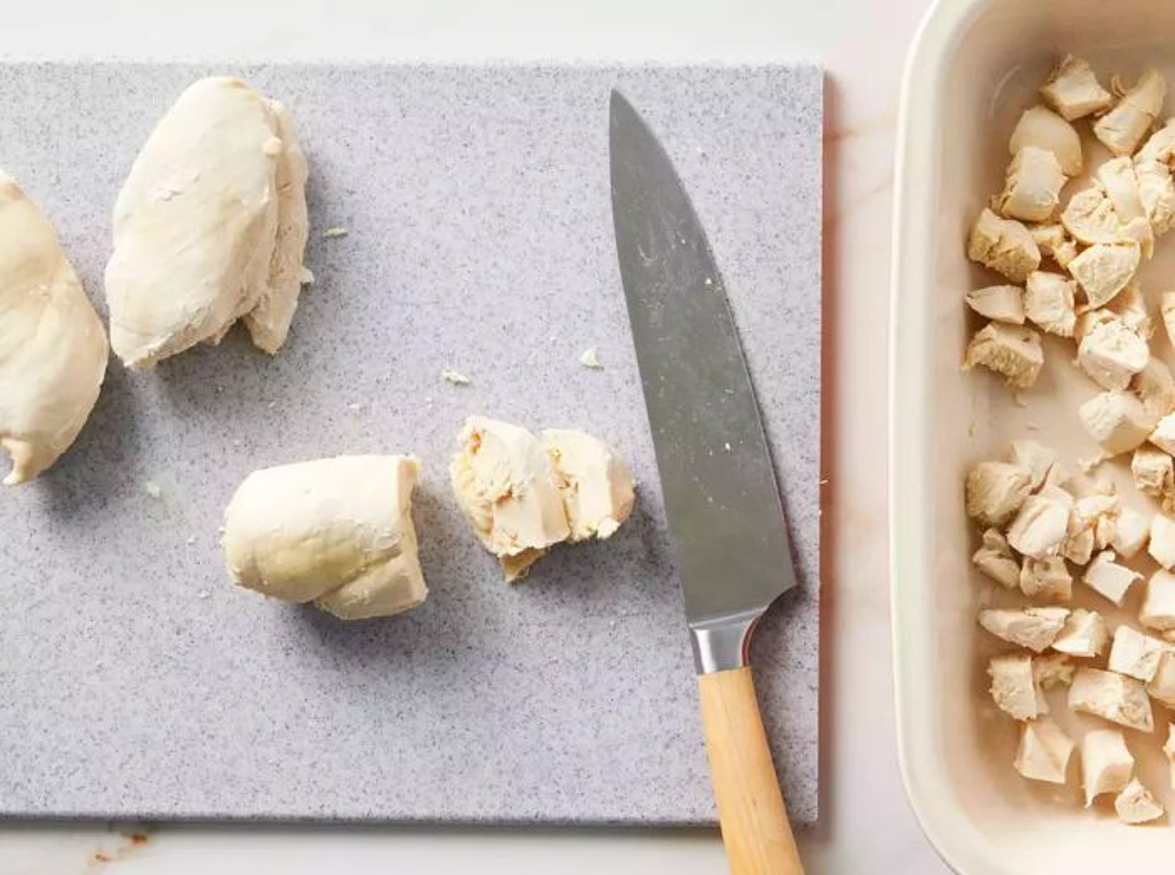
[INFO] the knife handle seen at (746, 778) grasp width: 2 cm.
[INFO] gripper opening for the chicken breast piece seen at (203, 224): 7 cm.
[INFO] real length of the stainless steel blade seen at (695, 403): 22 cm.
